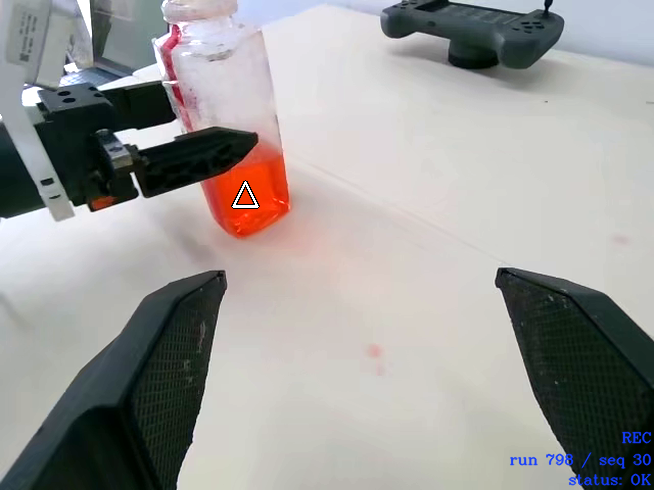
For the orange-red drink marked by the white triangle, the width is 0.060 meters.
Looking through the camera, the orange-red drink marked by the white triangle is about 0.271 meters away.
